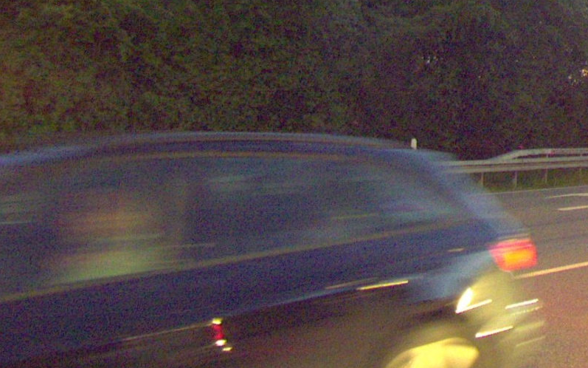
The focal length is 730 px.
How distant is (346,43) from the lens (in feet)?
68.1

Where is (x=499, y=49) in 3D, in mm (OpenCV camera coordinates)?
(6562, -4139, 22631)

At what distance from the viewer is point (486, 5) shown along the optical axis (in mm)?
22016

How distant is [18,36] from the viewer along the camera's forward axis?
17.6 meters

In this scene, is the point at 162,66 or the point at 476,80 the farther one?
the point at 476,80

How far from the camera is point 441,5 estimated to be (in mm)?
23021

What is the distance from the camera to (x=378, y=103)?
22863 mm

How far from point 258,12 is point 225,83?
198cm

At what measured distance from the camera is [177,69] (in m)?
18.9

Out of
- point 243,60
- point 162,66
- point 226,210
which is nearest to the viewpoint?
point 226,210

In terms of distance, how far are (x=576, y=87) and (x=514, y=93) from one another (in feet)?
10.2

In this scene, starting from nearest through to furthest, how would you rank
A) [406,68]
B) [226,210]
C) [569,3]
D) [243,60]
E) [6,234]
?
1. [6,234]
2. [226,210]
3. [243,60]
4. [406,68]
5. [569,3]

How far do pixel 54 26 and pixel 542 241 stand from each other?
41.7 ft

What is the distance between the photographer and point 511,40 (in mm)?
23588

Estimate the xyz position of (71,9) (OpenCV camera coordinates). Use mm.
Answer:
(-4941, -3824, 17265)

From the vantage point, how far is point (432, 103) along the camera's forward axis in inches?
870

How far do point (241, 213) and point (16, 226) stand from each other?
1.10m

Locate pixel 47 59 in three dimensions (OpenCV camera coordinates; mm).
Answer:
(-5532, -2776, 17671)

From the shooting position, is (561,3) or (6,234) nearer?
(6,234)

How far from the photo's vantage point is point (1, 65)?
17.5 m

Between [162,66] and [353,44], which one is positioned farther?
[353,44]

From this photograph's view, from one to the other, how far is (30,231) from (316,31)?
1736cm

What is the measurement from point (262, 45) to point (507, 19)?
8911 mm
